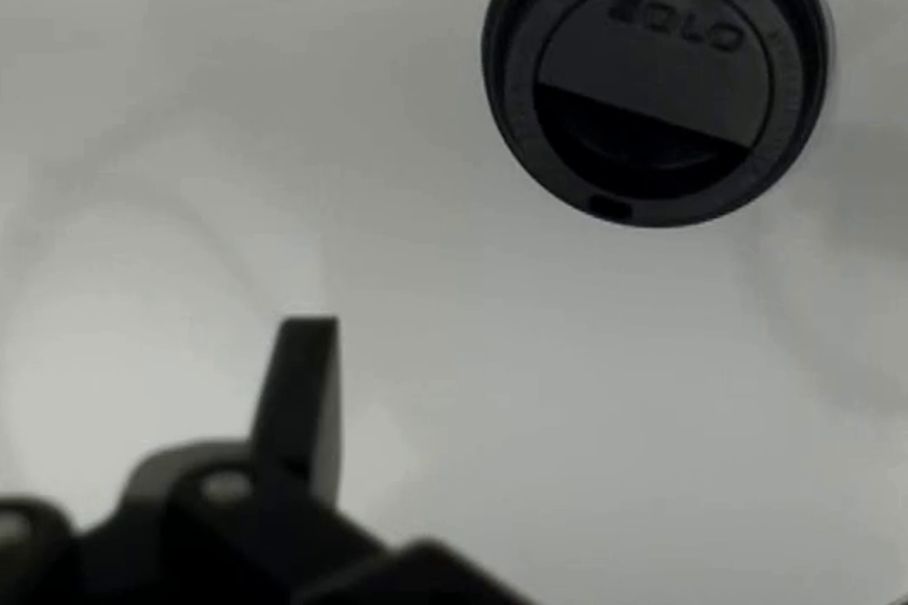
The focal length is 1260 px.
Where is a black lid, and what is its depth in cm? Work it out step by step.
Location: (654, 33)
Endpoints: (484, 58), (828, 58)
Size in pixels = 828 - 484 = 344 px
Physical size ≈ 7.9 cm
Distance = focal length × physical size / size in pixels = 1260 × 7.9 / 344 = 28.9 cm
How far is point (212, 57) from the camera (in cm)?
31.1
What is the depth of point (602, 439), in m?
0.35
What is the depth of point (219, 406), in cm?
36.0
